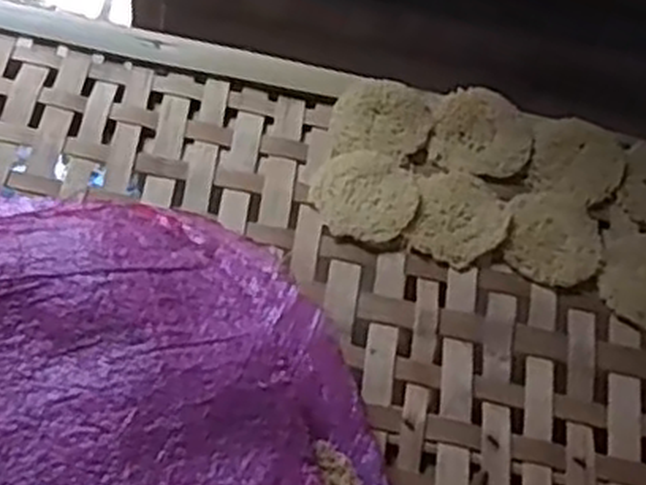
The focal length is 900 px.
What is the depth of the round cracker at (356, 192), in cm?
67.1
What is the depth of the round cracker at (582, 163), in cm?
69.8
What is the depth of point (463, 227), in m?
0.665
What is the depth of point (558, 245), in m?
0.662
